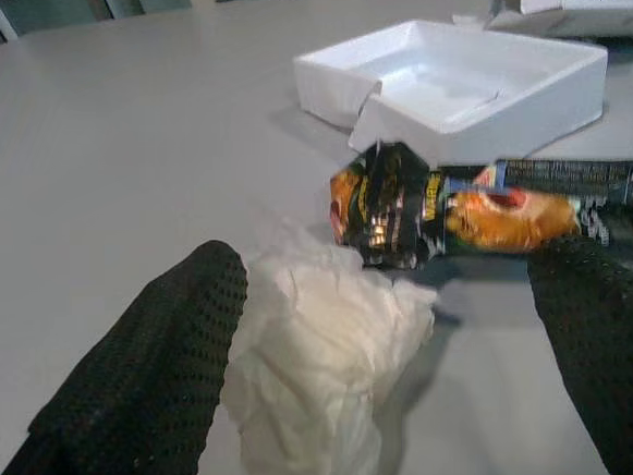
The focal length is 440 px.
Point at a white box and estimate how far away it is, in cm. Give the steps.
Pixel: (469, 96)
Opposite edges: (297, 78), (601, 113)
Apparent size = √((601 − 297)² + (113 − 78)²) = 306 px
Physical size ≈ 18.1 cm
Depth = focal length × physical size / apparent size = 440 × 18.1 / 306 = 26.0 cm
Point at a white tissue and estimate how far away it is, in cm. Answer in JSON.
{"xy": [328, 336], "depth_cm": 10.7}
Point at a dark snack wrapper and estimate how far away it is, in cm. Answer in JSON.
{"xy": [405, 211], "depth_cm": 14.7}
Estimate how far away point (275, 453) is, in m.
0.097
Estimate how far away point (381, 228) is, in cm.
14.9
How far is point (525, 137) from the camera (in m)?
0.206
